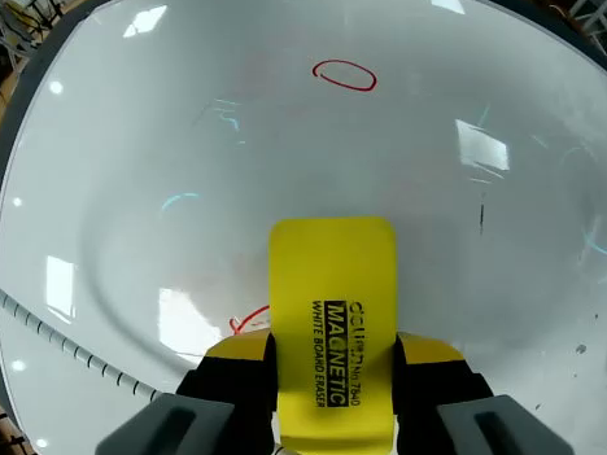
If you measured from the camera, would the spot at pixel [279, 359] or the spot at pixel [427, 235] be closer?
the spot at pixel [279, 359]
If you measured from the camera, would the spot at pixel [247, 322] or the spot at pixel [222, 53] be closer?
the spot at pixel [247, 322]
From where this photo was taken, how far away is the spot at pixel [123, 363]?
roughly 4.9 inches
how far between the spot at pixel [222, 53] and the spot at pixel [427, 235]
roughly 6.8 inches
